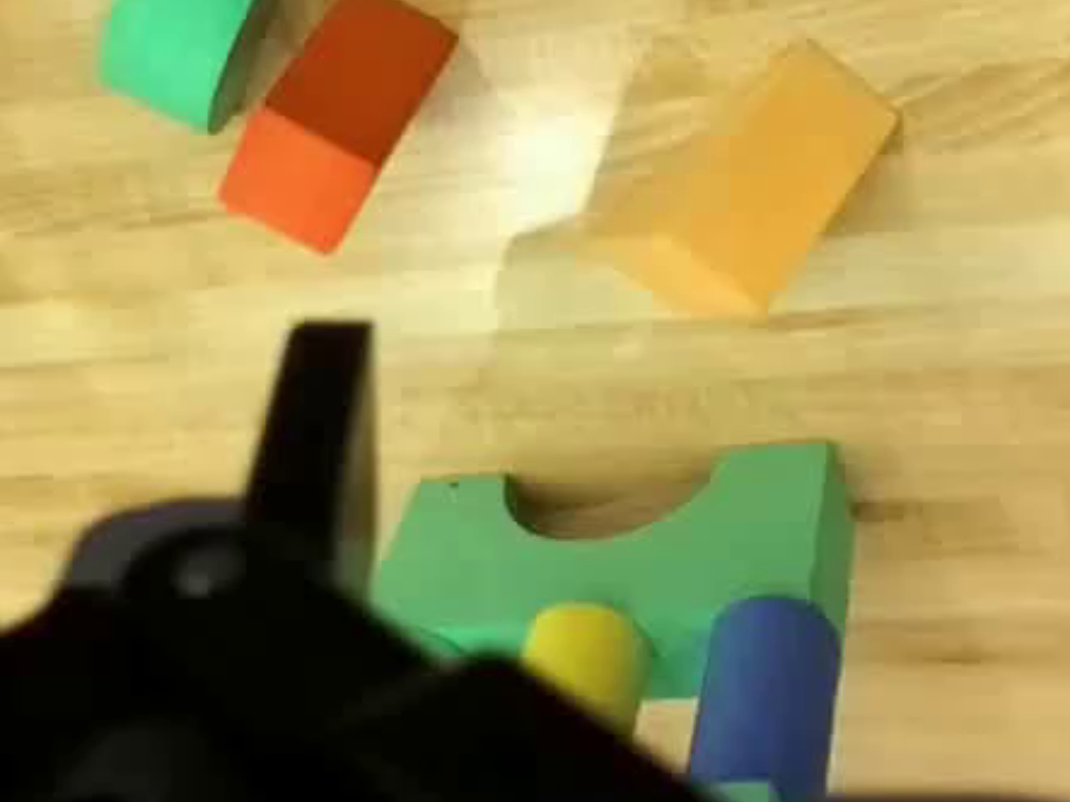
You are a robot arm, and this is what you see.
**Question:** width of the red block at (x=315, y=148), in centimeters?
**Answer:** 3.6 cm

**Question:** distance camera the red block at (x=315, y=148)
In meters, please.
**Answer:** 0.466 m

